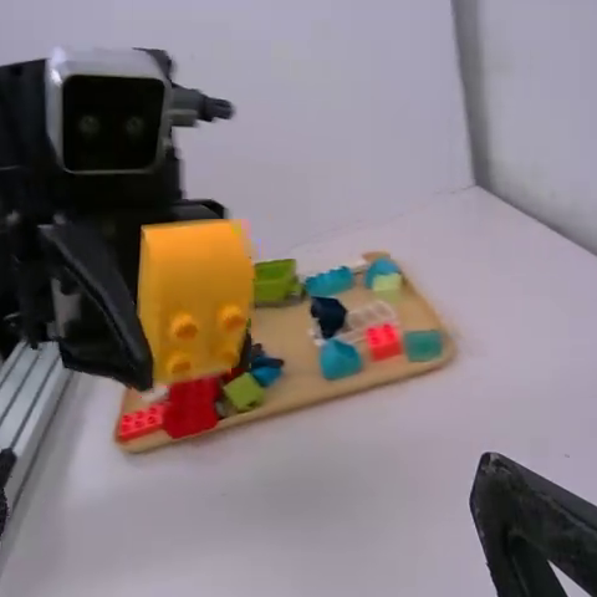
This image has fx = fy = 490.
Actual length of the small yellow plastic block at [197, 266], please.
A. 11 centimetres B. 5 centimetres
B
